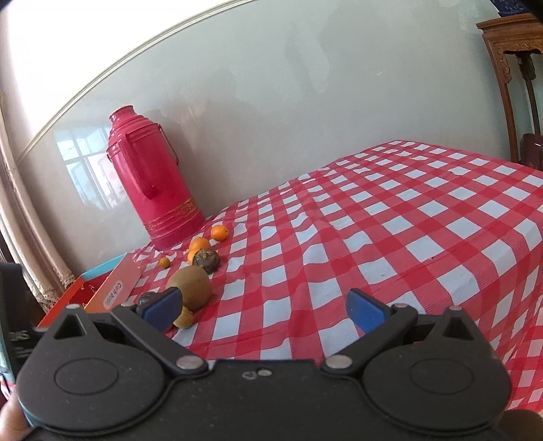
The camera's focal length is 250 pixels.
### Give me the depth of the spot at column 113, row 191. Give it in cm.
67.1 cm

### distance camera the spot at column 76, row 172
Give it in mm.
639 mm

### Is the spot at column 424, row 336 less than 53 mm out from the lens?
no

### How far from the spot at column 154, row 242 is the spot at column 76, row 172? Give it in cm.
41.1 cm

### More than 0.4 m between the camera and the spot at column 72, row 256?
yes

